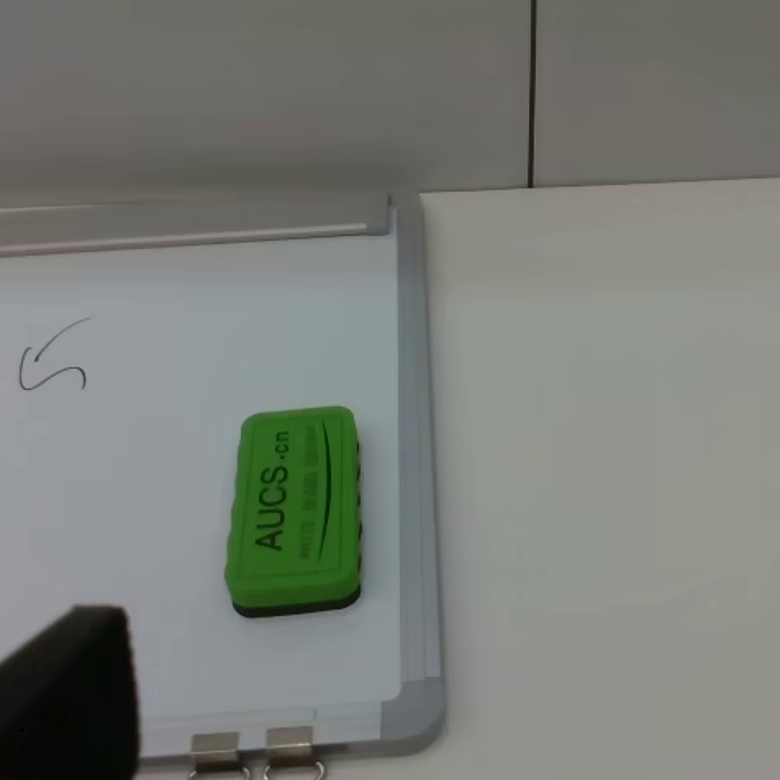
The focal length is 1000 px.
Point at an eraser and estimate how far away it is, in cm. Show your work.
Pixel: (294, 510)
Edges: (233, 512), (359, 512)
Apparent size = 359 - 233 = 126 px
Real size ≈ 5.7 cm
Depth = focal length · real size / apparent size = 1000 · 5.7 / 126 = 45.2 cm
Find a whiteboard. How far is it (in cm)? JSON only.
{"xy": [84, 523], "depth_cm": 48.6}
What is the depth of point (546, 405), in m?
0.53
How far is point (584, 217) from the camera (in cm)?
65.2
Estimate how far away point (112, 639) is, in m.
0.11
